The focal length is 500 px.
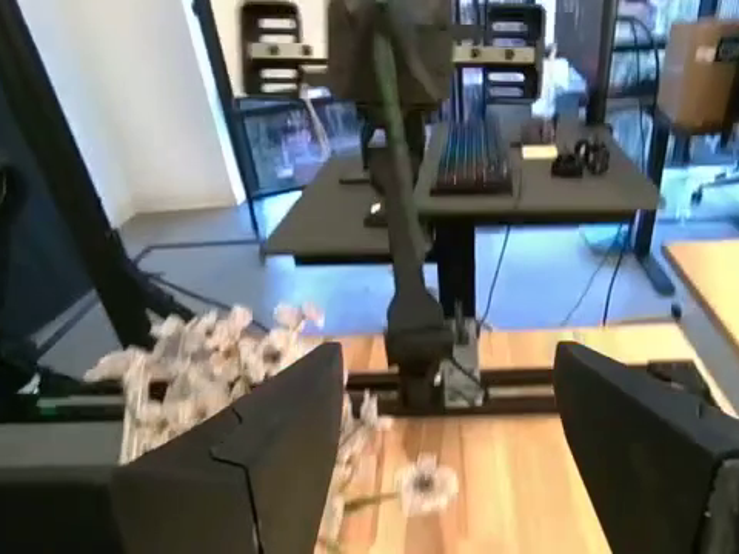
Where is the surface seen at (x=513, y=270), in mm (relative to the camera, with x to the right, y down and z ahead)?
(740, -35, 2510)

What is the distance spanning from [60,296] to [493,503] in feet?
8.812

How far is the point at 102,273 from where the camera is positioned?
609mm

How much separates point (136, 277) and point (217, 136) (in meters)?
2.909

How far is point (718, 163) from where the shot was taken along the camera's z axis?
9.693ft

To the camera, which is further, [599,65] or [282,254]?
[282,254]

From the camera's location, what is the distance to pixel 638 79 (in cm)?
227.9

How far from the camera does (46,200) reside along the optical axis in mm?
2542

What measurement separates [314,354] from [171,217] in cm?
385.6

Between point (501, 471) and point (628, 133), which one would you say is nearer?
point (501, 471)

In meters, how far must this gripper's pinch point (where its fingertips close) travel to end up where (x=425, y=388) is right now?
0.574

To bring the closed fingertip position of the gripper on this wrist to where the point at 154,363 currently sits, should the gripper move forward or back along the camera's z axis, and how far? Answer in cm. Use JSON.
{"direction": "forward", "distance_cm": 24.8}

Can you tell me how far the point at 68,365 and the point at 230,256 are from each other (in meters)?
1.014

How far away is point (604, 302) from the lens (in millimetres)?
2185

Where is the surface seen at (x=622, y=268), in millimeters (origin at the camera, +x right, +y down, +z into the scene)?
(1265, -42, 2395)

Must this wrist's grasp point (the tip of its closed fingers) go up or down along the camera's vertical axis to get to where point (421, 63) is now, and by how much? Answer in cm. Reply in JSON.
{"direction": "up", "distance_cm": 13.2}

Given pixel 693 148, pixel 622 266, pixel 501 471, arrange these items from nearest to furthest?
pixel 501 471 < pixel 622 266 < pixel 693 148

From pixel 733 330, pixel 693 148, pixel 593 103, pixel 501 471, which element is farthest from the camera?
pixel 693 148

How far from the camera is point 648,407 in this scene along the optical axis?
70 mm

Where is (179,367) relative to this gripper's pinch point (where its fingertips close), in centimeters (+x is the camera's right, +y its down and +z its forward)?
(-14.8, 4.3, 24.3)

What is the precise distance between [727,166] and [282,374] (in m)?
3.681

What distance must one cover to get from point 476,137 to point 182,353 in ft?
3.175

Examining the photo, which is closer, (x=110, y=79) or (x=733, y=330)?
(x=733, y=330)

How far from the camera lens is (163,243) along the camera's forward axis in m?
3.316

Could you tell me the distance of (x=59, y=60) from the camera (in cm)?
287.6

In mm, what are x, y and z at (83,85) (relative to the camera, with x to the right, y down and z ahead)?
(-1673, -1128, 3066)

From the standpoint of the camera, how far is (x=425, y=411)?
673 mm
